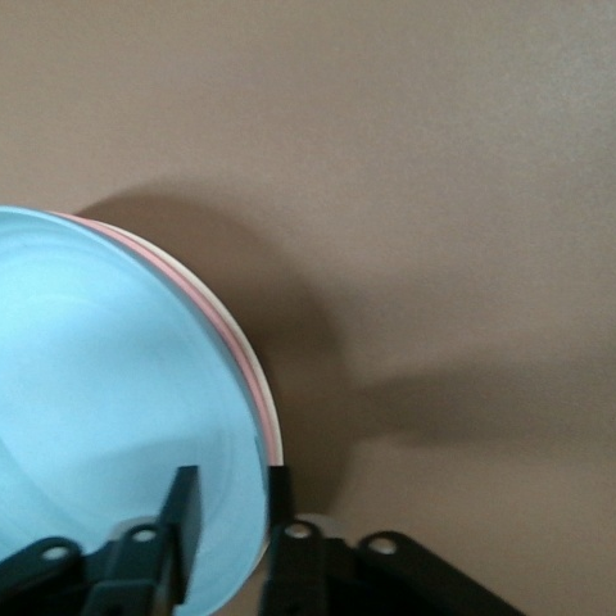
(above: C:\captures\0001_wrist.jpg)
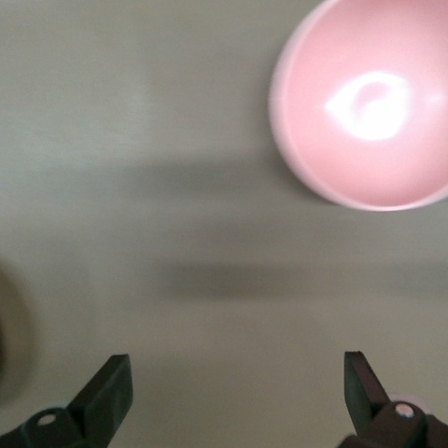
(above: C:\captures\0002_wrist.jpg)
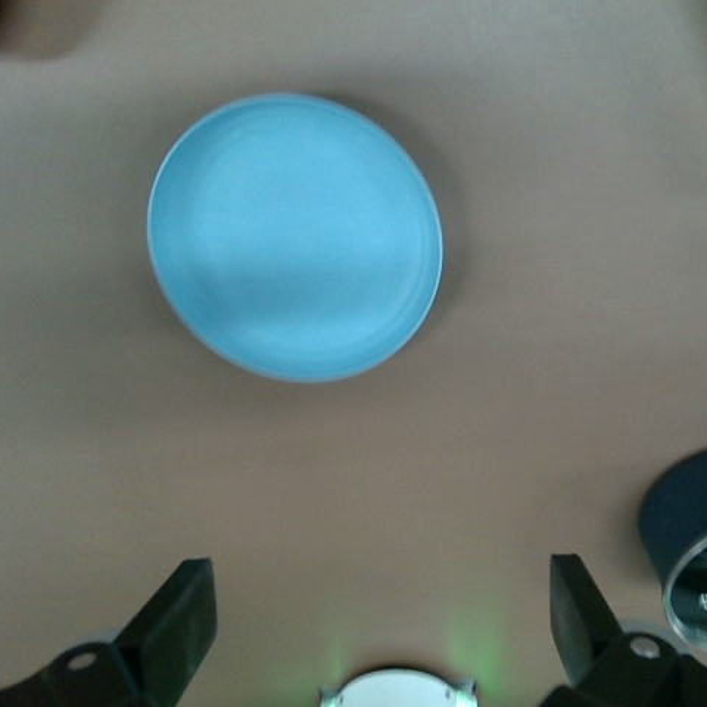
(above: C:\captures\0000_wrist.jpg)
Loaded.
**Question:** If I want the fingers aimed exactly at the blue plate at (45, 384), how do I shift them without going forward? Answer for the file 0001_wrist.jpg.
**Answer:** left by 8.7 cm, up by 2.0 cm

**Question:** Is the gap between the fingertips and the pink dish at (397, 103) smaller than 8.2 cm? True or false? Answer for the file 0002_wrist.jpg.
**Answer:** false

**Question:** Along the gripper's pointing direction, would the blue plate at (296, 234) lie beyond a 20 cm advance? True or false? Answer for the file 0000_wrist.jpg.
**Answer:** true

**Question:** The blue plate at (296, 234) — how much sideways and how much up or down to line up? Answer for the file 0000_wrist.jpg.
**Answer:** left by 7.5 cm, up by 11.7 cm

